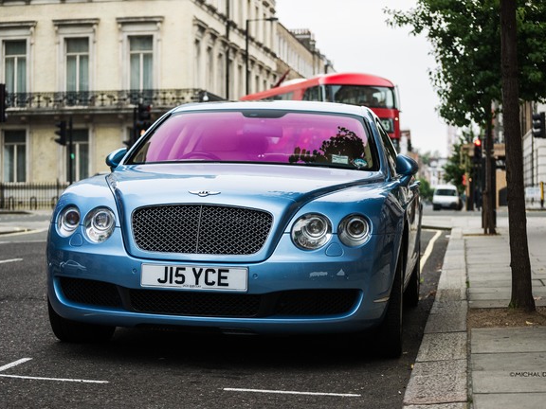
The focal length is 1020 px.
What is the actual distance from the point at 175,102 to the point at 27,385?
1657 inches

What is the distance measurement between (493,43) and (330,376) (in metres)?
16.1

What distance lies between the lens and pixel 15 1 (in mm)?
49459

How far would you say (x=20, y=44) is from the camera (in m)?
49.6

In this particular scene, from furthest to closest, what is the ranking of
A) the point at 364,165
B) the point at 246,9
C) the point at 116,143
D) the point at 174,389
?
1. the point at 246,9
2. the point at 116,143
3. the point at 364,165
4. the point at 174,389

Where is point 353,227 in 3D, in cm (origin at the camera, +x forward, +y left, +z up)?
(577, -45, -13)

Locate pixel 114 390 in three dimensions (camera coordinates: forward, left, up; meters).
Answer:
(5.15, 0.80, -0.94)

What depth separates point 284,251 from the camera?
18.4ft

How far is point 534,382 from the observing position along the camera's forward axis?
202 inches

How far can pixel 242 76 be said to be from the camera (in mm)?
57706

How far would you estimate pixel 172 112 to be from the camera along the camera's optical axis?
7.70 metres

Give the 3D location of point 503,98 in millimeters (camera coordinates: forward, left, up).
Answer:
(7886, -1782, 816)

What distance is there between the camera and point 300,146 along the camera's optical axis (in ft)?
23.0

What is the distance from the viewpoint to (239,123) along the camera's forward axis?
7260 mm

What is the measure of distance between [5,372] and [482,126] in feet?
57.8

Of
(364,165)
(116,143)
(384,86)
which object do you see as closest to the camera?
(364,165)

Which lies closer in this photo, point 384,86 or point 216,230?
point 216,230

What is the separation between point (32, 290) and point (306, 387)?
521 centimetres

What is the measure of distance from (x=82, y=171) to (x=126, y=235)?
42.7 meters

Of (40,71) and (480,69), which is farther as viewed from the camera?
(40,71)

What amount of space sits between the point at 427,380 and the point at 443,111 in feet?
53.6

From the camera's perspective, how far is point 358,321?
19.0 ft

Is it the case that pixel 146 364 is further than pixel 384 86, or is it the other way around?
pixel 384 86
